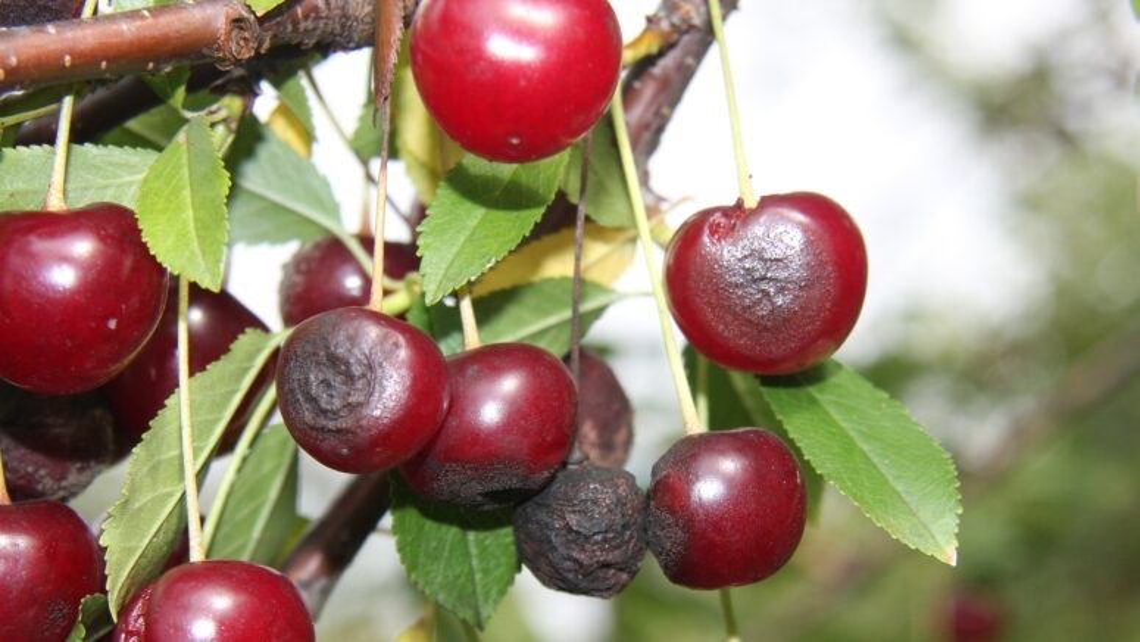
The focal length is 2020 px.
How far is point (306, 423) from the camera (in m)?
0.19
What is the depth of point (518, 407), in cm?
19.5
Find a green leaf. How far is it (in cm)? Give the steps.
Location: (162, 466)
Edge pixels: (112, 610), (253, 330)
Apparent size = sqrt((253 - 112)^2 + (610 - 330)^2) = 313 px
Real size ≈ 3.1 cm
Depth = focal length * real size / apparent size = 2020 * 3.1 / 313 = 20.0 cm
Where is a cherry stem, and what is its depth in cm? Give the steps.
Location: (655, 271)
Edge pixels: (614, 94), (693, 433)
Apparent size = sqrt((693 - 614)^2 + (433 - 94)^2) = 348 px
Real size ≈ 3.6 cm
Depth = focal length * real size / apparent size = 2020 * 3.6 / 348 = 20.9 cm
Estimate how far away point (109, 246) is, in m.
0.19
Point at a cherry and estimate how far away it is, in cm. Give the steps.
Location: (768, 281)
Edge pixels: (670, 299), (865, 265)
Apparent size = sqrt((865 - 670)^2 + (299 - 265)^2) = 198 px
Real size ≈ 2.0 cm
Depth = focal length * real size / apparent size = 2020 * 2.0 / 198 = 20.4 cm
